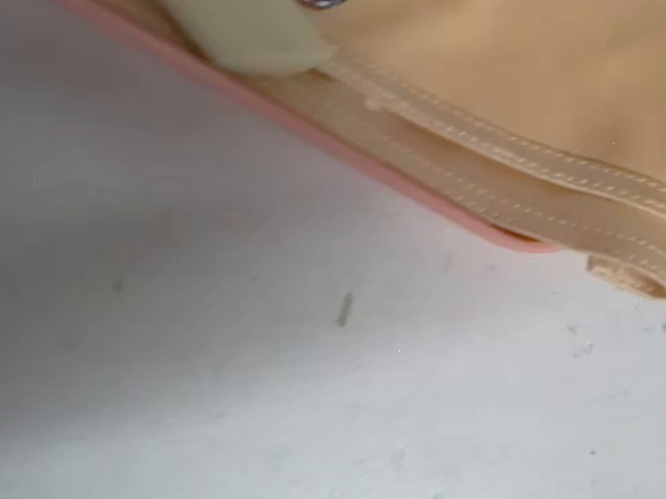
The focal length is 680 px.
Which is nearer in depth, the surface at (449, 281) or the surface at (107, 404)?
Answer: the surface at (107, 404)
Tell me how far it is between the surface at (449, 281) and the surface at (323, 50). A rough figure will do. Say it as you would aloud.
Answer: seven centimetres
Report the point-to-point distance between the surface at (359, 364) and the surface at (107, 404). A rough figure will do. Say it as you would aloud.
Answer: six centimetres
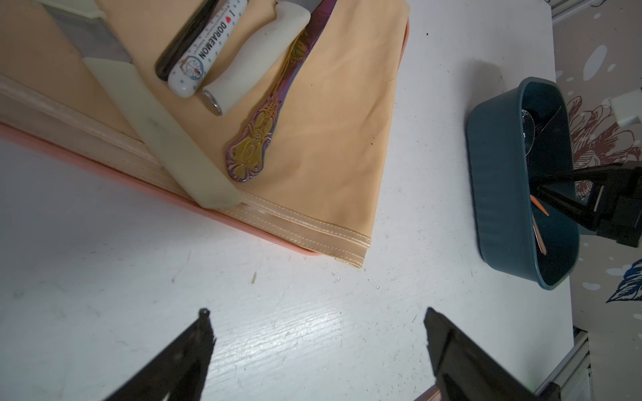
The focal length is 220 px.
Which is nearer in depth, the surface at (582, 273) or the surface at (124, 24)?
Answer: the surface at (124, 24)
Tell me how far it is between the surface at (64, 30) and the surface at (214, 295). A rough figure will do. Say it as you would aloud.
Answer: sixteen centimetres
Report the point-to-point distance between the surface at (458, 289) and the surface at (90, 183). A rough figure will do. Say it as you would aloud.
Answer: thirty-seven centimetres
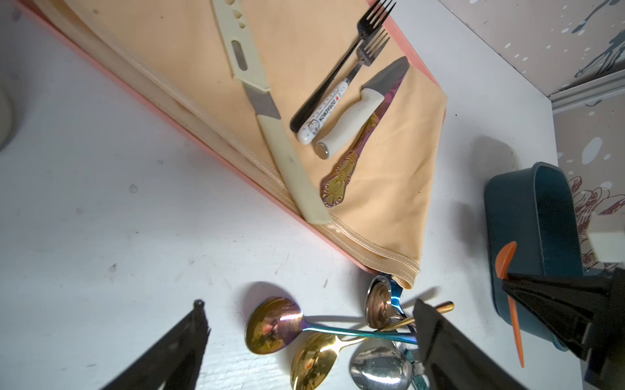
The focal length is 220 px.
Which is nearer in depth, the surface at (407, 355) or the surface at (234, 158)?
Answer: the surface at (234, 158)
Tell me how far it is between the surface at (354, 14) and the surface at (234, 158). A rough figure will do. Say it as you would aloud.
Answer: twenty-two centimetres
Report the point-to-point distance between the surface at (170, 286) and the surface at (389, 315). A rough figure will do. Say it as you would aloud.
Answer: twenty centimetres
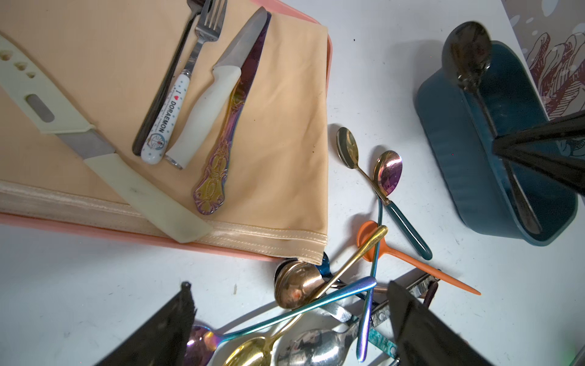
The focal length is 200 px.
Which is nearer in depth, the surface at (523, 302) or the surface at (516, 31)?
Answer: the surface at (523, 302)
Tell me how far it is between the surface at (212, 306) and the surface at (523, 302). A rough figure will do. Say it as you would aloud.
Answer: forty-four centimetres
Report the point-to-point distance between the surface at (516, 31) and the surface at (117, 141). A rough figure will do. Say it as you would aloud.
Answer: eighty-two centimetres
